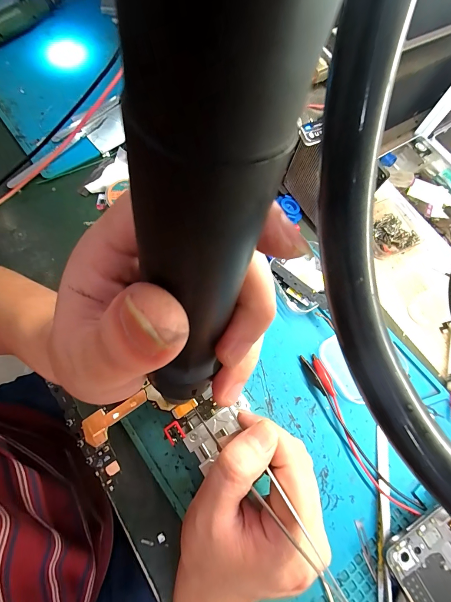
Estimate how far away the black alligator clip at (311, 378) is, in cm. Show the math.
Opposite edges: (302, 355), (323, 395)
True size ~ 4.1 cm
Size in the image = sqrt((323 - 302)**2 + (395 - 355)**2) = 45 px
Focal length ~ 280 px
Depth = focal length * true size / size in the image = 280 * 4.1 / 45 = 25.5 cm
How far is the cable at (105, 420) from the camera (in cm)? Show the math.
Opposite edges: (144, 389), (88, 445)
True size ~ 6.0 cm
Size in the image = sqrt((144 - 88)**2 + (445 - 389)**2) = 79 px
Depth = focal length * true size / size in the image = 280 * 6.0 / 79 = 21.3 cm
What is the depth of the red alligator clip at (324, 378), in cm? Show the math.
Opposite edges: (313, 354), (334, 396)
True size ~ 4.3 cm
Size in the image = sqrt((334 - 313)**2 + (396 - 354)**2) = 47 px
Depth = focal length * true size / size in the image = 280 * 4.3 / 47 = 25.6 cm
